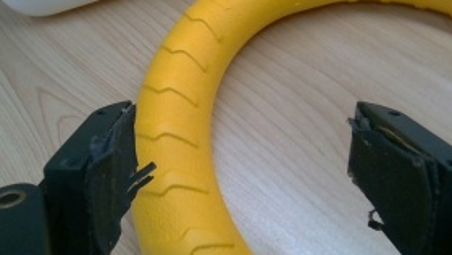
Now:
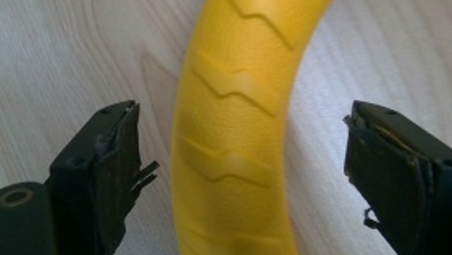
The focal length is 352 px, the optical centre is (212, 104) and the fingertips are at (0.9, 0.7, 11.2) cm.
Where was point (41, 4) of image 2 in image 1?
[18, 149]
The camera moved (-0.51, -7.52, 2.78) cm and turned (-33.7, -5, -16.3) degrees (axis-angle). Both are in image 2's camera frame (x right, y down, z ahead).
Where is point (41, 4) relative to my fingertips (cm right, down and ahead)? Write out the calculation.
Match in image 1: (18, 149)
Lens distortion: small
Corrected for the turn = (18, 149) rotated by (33.7, 5, 16.3) degrees = (57, -127)
Shift in y = -127 − 4 = -131 px
Pixels from centre = -127 − 104 = -231 px
Depth = (focal length × move down − pixels from centre × move ahead) / shift = (352 × (-7.52) − (-231) × 2.78) / (-131) = (-2647.04 − (-642.18)) / (-131) = -2004.86 / (-131) = 15.3 cm
Right of the camera = (x − centre x) × depth / focal length = (41 − 212) × 15.3 / 352 = -7.4 cm
Down from the camera = (y − centre y) × depth / focal length = (4 − 104) × 15.3 / 352 = -4.3 cm
From the fingertips = (right, down, depth) − fingertips = (-7.4, -4.3, 15.3) − (0.9, 0.7, 11.2) = (-8.3, -5.0, 4.1) cm
Between the fingers? no
